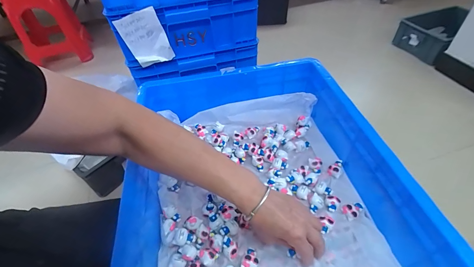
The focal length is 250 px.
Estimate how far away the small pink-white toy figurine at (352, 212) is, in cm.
42.8
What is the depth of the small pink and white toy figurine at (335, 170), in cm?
48.2
